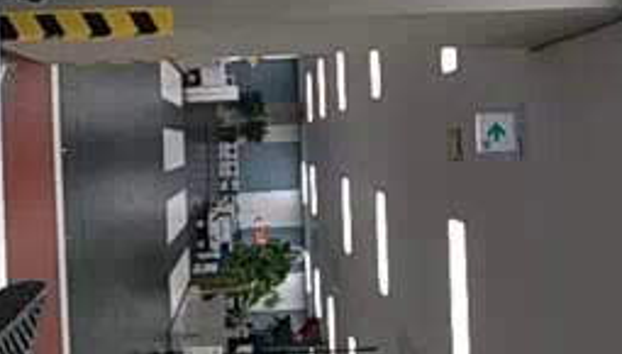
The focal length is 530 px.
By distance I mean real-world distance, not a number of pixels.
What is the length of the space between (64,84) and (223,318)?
20.461 ft

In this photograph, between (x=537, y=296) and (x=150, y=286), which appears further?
(x=150, y=286)

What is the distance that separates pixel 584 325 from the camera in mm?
2761

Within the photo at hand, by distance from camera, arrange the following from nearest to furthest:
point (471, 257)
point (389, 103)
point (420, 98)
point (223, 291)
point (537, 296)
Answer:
1. point (537, 296)
2. point (471, 257)
3. point (420, 98)
4. point (389, 103)
5. point (223, 291)

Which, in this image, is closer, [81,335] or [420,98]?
[81,335]

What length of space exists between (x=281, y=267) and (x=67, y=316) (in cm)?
591.0

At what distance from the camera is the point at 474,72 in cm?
381.7

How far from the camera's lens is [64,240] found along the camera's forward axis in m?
3.047

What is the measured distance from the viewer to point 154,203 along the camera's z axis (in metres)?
5.811

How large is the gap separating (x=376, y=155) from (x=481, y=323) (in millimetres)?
3124

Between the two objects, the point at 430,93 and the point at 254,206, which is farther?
the point at 254,206

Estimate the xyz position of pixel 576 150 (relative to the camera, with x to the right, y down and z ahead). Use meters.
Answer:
(1.297, -0.137, 2.711)

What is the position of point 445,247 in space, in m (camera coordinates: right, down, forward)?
(1.105, 0.582, 4.580)

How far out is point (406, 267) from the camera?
5.813 m

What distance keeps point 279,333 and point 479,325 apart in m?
3.437

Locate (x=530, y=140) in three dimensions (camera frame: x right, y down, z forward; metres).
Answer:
(1.243, -0.214, 3.127)

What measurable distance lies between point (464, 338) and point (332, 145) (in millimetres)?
5220

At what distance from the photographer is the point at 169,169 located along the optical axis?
6875 mm

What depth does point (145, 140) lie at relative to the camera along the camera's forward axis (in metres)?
5.405

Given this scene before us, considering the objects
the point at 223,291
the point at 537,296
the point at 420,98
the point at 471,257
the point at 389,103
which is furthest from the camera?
the point at 223,291

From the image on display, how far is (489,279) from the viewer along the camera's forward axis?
3.785 m

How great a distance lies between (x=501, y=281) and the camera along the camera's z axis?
3.624 m

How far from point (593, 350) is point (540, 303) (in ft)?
1.511
